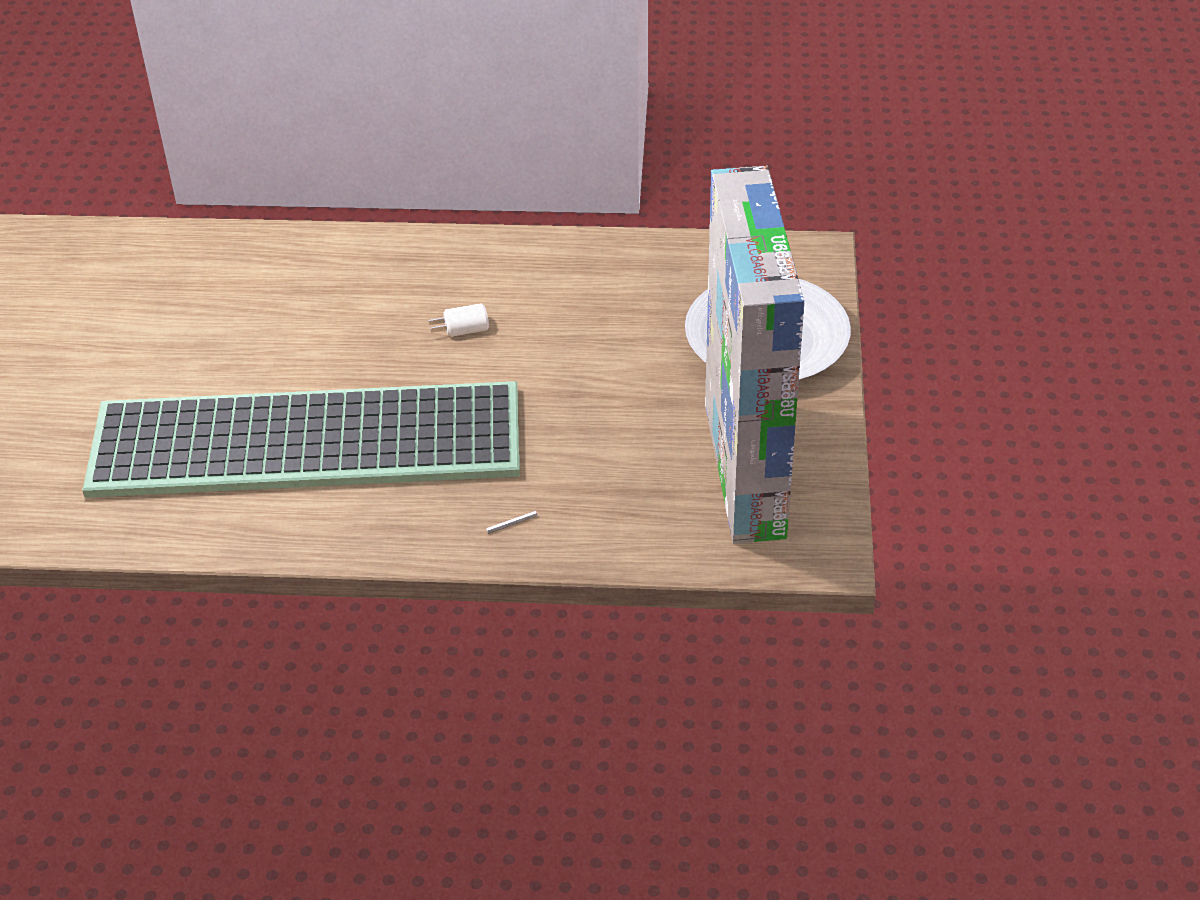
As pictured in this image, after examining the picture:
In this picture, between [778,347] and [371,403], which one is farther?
[371,403]

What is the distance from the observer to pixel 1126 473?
2.929 meters

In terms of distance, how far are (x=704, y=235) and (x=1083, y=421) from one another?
112.0 centimetres

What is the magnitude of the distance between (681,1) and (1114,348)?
4.328ft

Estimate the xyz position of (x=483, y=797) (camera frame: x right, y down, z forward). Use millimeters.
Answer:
(-158, 471, 2521)

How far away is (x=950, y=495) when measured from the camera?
2903 mm

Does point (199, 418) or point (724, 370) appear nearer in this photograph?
point (724, 370)

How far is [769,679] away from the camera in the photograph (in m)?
2.653

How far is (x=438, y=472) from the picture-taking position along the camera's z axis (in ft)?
6.080

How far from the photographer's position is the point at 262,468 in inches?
73.24

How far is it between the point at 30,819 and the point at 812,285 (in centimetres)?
130.0

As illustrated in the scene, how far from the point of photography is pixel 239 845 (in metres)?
2.474

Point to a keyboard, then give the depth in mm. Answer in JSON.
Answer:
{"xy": [304, 439], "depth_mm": 1889}

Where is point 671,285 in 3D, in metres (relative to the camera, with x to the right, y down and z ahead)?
(0.080, -0.183, 2.071)

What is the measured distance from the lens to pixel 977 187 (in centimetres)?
346.2

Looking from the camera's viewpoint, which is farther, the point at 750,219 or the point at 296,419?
the point at 296,419

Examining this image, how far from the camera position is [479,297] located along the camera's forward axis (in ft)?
6.770

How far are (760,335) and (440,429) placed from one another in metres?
0.421
